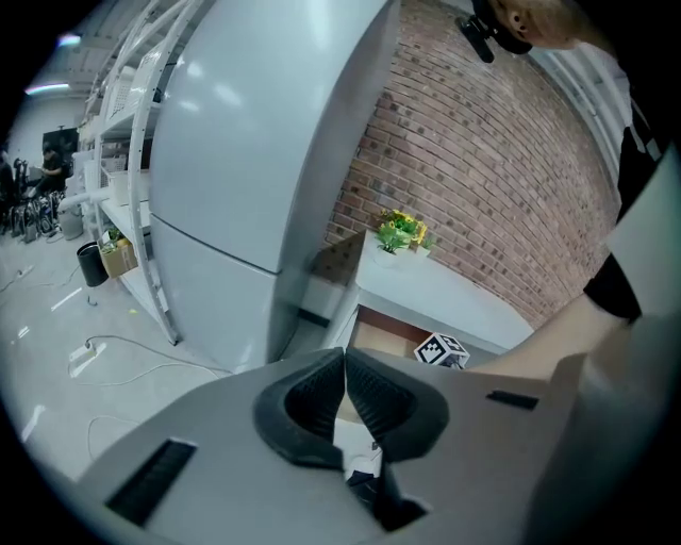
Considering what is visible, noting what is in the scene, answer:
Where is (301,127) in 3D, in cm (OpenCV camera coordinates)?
(-6.1, -22.2, 19.4)

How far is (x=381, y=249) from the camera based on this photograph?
15.39 inches

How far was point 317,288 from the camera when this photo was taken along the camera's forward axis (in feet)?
3.37

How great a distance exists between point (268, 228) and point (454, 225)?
2.957ft

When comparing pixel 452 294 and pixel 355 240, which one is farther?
pixel 355 240

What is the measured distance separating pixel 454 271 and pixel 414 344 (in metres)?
0.60

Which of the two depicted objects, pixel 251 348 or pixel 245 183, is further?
pixel 251 348

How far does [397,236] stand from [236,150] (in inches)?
15.65

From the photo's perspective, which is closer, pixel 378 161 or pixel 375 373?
pixel 375 373

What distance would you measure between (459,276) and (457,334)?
61.7 cm

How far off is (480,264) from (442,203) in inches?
18.21

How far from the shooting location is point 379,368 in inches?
3.02

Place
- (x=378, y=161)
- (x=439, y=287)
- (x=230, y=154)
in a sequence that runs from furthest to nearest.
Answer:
(x=378, y=161), (x=439, y=287), (x=230, y=154)

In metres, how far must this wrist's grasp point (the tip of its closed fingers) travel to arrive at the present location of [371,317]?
0.41

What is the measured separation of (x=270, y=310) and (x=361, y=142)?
82.3 cm

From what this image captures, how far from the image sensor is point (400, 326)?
1.629 feet

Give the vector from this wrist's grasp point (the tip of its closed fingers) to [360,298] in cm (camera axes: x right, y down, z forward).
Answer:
(3.7, 1.1, 26.7)

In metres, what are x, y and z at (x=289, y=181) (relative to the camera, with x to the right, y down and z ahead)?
(-0.083, -0.145, 0.233)

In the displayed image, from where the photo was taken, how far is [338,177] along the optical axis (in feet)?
1.75

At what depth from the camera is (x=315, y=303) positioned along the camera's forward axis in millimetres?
1071

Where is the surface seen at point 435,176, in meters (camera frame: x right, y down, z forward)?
(0.469, -0.475, 0.663)

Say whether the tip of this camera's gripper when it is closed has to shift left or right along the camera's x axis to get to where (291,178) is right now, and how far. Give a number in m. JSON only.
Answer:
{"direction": "left", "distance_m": 0.089}

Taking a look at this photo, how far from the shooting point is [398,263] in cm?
51.9

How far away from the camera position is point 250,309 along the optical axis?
1.207 ft

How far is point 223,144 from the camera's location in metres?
0.21

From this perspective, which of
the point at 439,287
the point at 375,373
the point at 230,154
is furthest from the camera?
the point at 439,287

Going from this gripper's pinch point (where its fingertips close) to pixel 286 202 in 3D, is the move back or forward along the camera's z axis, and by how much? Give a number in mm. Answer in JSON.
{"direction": "forward", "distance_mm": 138}
